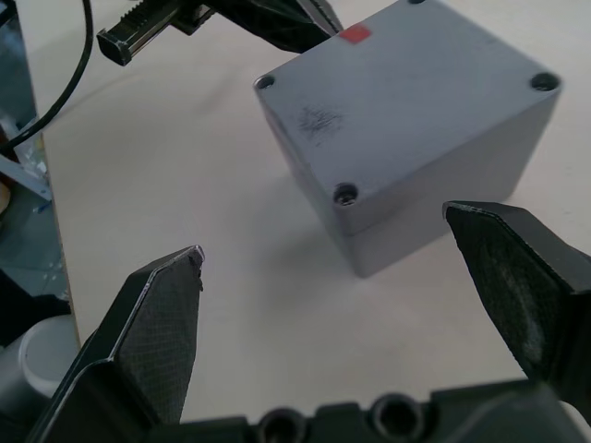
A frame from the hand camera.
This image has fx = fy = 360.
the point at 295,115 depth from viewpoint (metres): 0.121
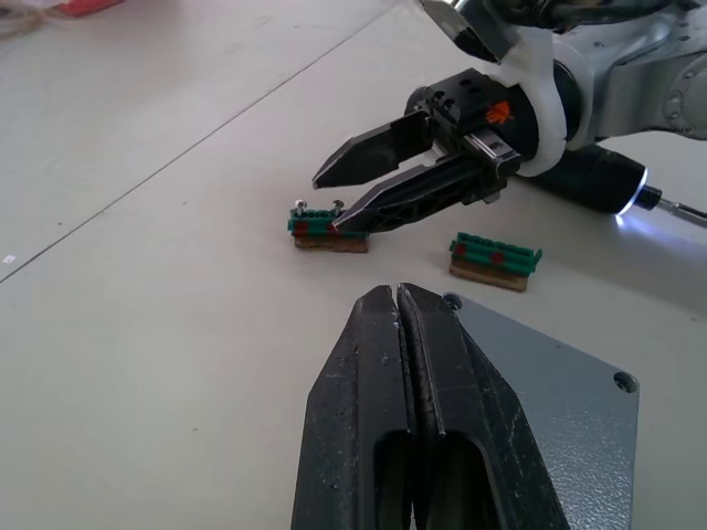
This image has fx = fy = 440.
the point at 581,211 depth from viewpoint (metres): 0.306
